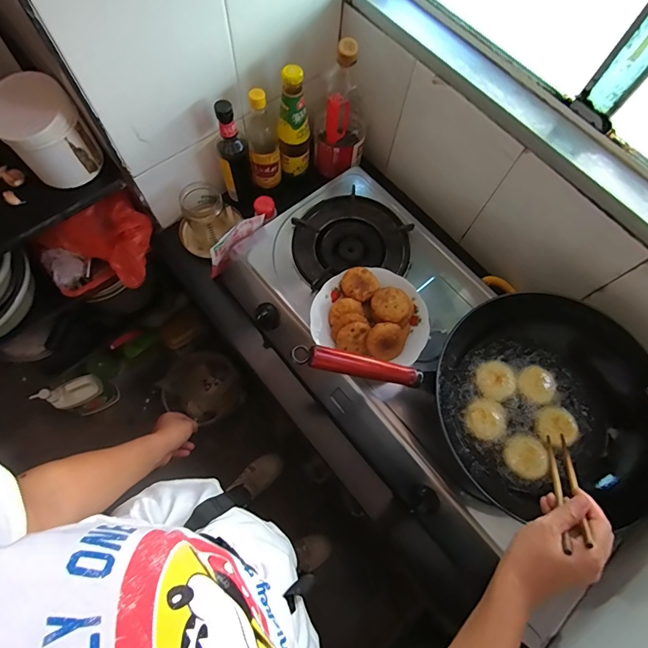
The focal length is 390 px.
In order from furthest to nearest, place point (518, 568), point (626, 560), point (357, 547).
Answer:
point (357, 547)
point (626, 560)
point (518, 568)

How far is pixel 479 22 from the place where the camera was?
74.6cm

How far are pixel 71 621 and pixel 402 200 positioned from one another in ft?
2.971

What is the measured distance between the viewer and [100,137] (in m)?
0.640

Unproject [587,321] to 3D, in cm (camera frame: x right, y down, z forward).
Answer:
(40.7, -0.5, 59.6)

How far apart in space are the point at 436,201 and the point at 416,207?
5.0 centimetres

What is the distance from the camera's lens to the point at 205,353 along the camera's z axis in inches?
50.02

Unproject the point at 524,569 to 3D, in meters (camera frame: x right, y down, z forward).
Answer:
(0.197, 0.241, 0.379)

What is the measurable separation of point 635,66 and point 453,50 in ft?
0.886

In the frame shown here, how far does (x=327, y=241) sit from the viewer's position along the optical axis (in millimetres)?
759

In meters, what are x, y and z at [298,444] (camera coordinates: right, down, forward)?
(-0.087, 0.403, 1.291)

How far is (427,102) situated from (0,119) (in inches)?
27.83

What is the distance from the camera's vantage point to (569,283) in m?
0.712

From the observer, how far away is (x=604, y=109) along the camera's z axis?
56.2 centimetres

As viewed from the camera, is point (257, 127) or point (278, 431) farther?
point (278, 431)

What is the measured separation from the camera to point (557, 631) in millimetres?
502

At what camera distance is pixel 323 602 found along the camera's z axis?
1135 mm

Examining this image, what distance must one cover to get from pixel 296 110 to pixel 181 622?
0.760 meters

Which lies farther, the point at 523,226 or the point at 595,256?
the point at 523,226

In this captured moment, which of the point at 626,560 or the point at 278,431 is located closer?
the point at 626,560

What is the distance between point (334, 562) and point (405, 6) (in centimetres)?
139.0

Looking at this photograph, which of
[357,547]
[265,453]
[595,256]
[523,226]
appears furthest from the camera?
[265,453]

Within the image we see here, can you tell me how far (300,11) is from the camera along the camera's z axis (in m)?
0.678
